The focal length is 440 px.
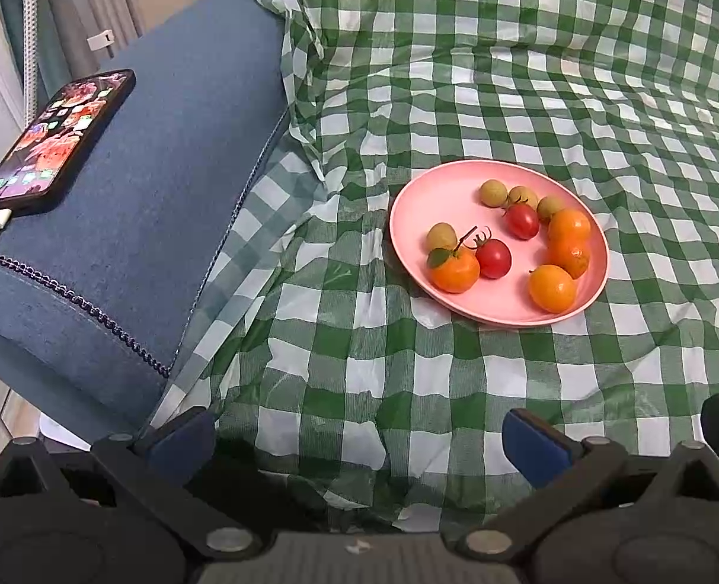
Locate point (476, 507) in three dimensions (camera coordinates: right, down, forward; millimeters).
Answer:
(75, 139, 253)

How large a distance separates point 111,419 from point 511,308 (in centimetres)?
30.5

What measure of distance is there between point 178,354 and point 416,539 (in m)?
0.257

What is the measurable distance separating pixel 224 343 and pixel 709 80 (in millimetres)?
870

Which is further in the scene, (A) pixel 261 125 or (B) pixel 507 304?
(A) pixel 261 125

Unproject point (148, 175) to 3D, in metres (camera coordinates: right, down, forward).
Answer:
(-0.145, -0.081, 0.272)

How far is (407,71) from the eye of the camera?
1.844ft

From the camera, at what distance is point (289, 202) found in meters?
0.424

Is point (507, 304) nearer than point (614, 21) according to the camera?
Yes

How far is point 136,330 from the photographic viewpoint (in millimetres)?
242

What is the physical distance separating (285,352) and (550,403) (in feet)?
0.642

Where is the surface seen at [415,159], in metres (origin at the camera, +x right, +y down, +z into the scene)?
(0.061, -0.145, 0.466)

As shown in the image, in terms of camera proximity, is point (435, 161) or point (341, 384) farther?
point (435, 161)

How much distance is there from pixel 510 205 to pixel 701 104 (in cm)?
53.8

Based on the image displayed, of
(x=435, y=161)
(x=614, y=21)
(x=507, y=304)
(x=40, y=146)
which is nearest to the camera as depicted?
(x=40, y=146)

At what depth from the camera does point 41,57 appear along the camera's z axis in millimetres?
558

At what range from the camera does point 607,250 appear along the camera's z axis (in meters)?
0.347

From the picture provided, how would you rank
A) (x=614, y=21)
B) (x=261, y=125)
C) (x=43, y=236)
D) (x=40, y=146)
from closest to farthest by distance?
(x=43, y=236)
(x=40, y=146)
(x=261, y=125)
(x=614, y=21)

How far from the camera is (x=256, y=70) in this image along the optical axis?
40.6 cm

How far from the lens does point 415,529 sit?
0.255 m

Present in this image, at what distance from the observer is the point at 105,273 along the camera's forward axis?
0.228 metres

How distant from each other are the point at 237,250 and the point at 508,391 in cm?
24.2

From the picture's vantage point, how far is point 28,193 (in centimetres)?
20.9
